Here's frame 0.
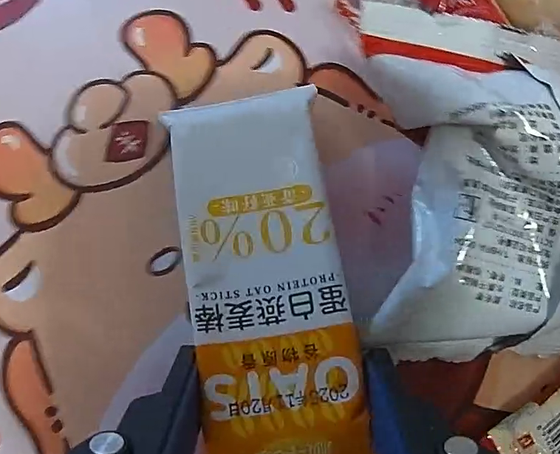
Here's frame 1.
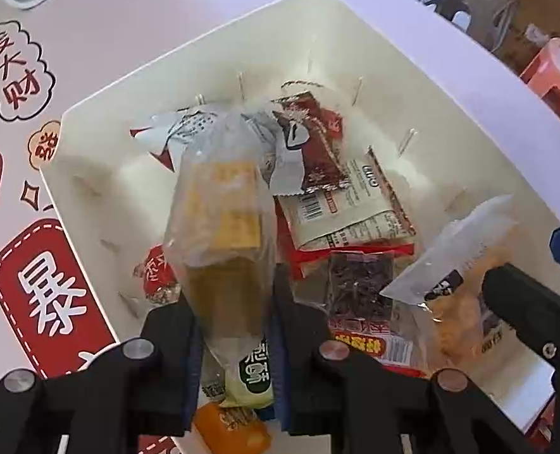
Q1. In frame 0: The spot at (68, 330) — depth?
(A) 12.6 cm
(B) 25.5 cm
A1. A

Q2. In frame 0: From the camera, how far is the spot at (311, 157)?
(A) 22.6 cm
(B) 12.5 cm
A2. B

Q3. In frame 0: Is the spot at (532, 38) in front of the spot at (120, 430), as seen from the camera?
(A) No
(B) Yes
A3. A

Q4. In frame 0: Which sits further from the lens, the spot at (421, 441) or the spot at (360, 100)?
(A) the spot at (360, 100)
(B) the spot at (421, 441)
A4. A

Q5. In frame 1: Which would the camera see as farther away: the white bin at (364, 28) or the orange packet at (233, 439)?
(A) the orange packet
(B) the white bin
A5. B

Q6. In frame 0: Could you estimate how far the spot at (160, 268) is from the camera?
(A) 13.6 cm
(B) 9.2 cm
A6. A

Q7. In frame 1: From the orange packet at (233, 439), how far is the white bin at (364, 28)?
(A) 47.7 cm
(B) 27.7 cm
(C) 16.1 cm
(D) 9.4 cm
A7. B

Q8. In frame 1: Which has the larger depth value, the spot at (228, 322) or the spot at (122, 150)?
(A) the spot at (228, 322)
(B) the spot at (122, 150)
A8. B

